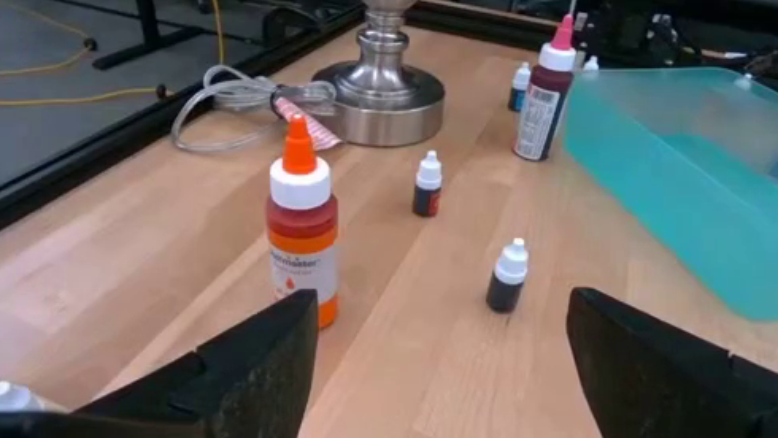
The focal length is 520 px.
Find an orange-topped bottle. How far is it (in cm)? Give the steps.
Location: (304, 202)
Opposite edges: (267, 222), (337, 222)
Span in pixels = 337 - 267 = 70 px
True span ≈ 3.3 cm
Distance from the camera = focal length · true span / span in pixels = 520 · 3.3 / 70 = 24.5 cm
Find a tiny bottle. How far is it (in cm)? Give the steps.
Location: (431, 169)
Opposite edges: (424, 216), (431, 152)
Span in pixels = √((431 - 424)² + (216 - 152)²) = 64 px
True span ≈ 4.8 cm
Distance from the camera = focal length · true span / span in pixels = 520 · 4.8 / 64 = 39.0 cm
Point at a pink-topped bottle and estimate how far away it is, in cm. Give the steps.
Location: (550, 83)
Opposite edges: (528, 159), (570, 16)
Span in pixels = √((570 - 528)² + (159 - 16)²) = 149 px
True span ≈ 12.0 cm
Distance from the camera = focal length · true span / span in pixels = 520 · 12.0 / 149 = 41.9 cm
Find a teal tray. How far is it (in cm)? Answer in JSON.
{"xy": [762, 188], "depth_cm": 47.3}
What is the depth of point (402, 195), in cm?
39.8
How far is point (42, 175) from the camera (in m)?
0.350
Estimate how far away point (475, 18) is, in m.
0.768
